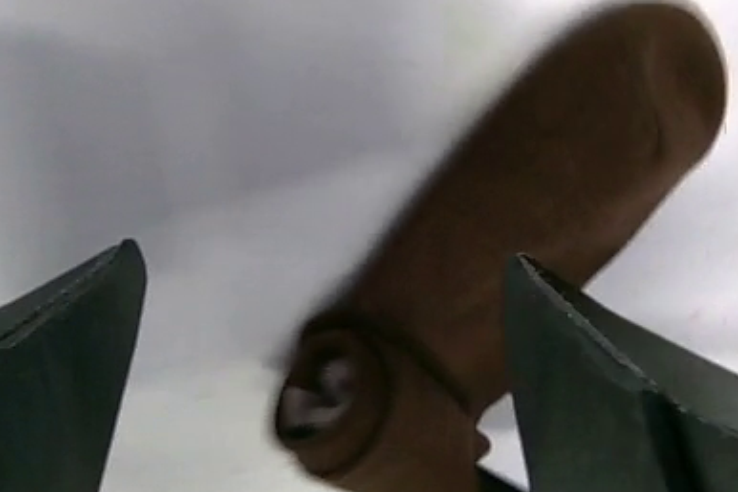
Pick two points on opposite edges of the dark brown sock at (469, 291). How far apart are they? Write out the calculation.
Real span ≈ 15.1 cm
Edge pixels: (340, 487), (663, 0)
Span in the image = sqrt((663 - 340)^2 + (487 - 0)^2) = 584 px
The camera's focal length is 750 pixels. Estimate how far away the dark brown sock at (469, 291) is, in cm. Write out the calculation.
Distance from the camera = focal length * real span / span in the image = 750 * 15.1 / 584 = 19.4 cm
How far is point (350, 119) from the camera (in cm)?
17.4
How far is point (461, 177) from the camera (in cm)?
19.6
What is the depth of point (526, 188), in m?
0.203
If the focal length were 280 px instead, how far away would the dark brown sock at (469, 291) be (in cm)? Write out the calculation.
Distance from the camera = focal length * real span / span in the image = 280 * 15.1 / 584 = 7.2 cm
